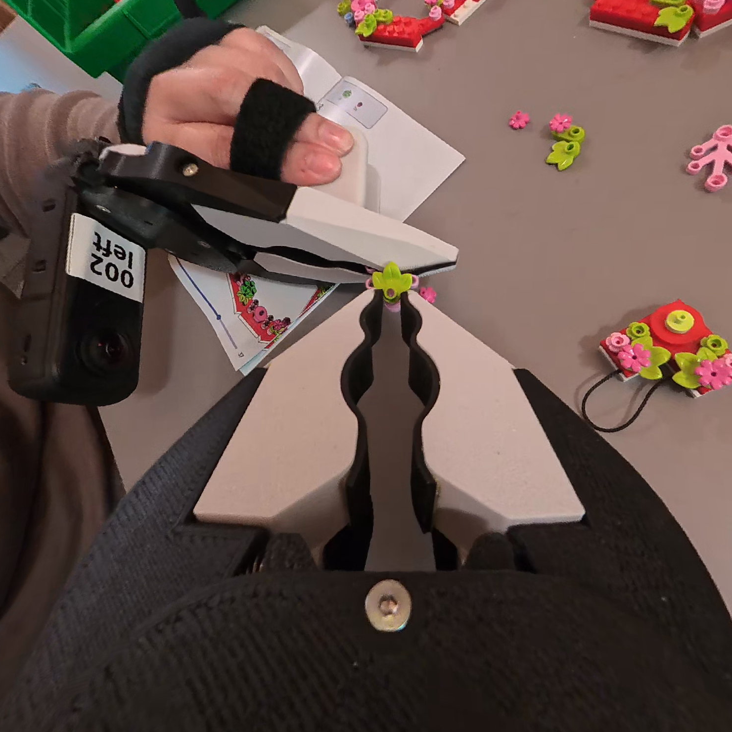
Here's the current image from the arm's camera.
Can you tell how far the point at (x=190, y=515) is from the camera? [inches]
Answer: Roughly 2.8 in from the viewpoint.
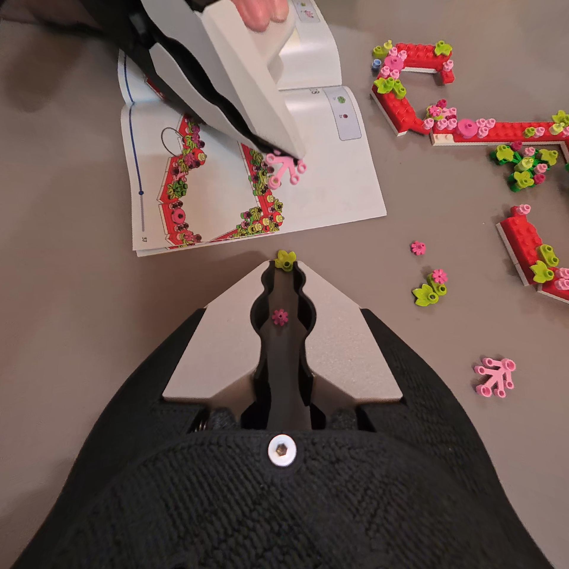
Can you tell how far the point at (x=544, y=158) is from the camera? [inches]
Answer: Roughly 7.4 in from the viewpoint.
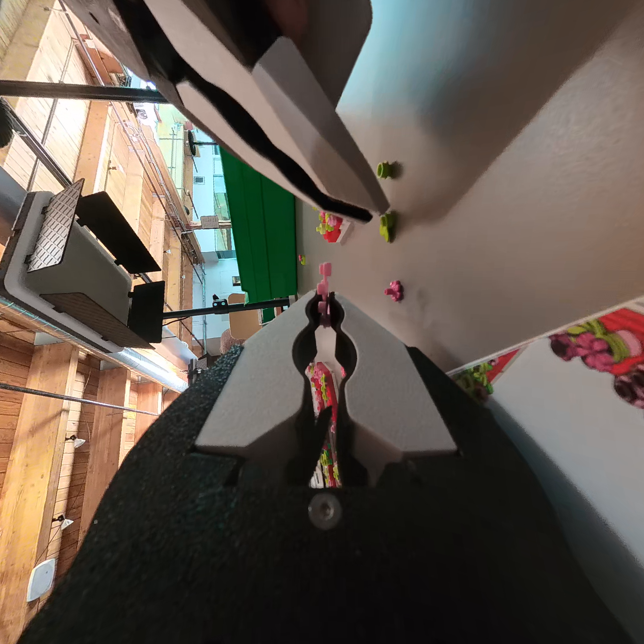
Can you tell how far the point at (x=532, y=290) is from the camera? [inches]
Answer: Roughly 2.6 in from the viewpoint.
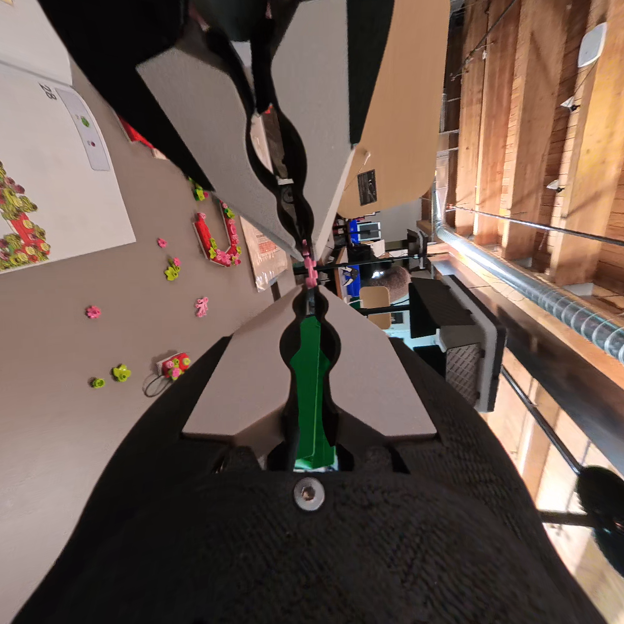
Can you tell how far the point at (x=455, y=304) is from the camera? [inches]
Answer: Roughly 21.0 in from the viewpoint.
